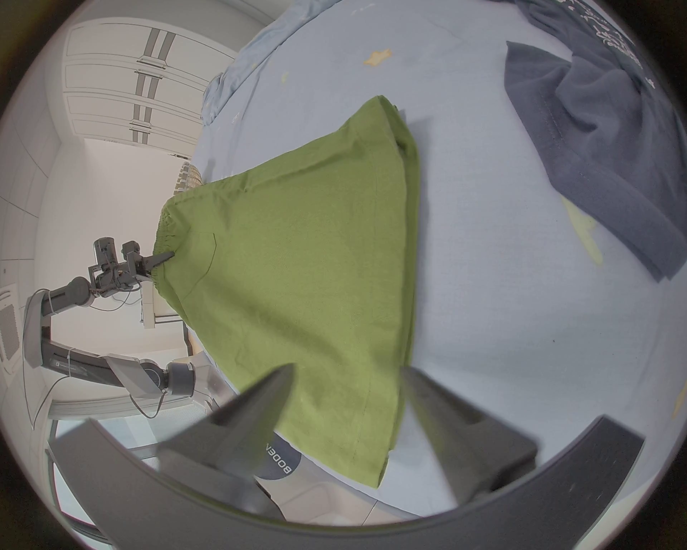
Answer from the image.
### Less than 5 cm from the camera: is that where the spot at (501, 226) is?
no

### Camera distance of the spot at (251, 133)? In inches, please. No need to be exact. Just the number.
11

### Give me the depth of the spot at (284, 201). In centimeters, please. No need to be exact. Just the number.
18

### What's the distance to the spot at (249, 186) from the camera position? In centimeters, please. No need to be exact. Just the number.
22

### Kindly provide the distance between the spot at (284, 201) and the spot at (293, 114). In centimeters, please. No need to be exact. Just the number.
13

